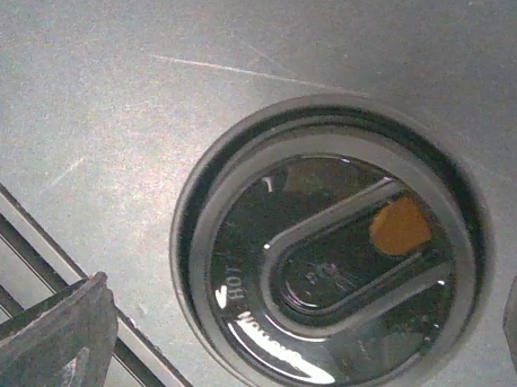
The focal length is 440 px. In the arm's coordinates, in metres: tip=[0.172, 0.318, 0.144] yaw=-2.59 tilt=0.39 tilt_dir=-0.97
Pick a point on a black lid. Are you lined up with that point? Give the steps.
Black lid: at (330, 264)
Going straight down, the gripper lands at: (310, 276)
Gap right in the picture ≈ 0.005 m
Gap up in the picture ≈ 0.003 m
Picture right, in the arm's axes = (cos(yaw), sin(yaw)) = (cos(-2.59), sin(-2.59)) = (-0.852, -0.524)
Picture up, in the arm's axes = (-sin(yaw), cos(yaw)) = (0.524, -0.852)
Move = gap right × picture right + gap up × picture up = 0.005 × (-0.852, -0.524) + 0.003 × (0.524, -0.852) = (-0.003, -0.005) m
Target = tip + move = (0.172, 0.318) + (-0.003, -0.005) = (0.169, 0.313) m
Length of the move = √((-0.003)² + (-0.005)²) = 0.006 m
Lined up (within 0.02 m)? 0.006 < 0.02, so yes
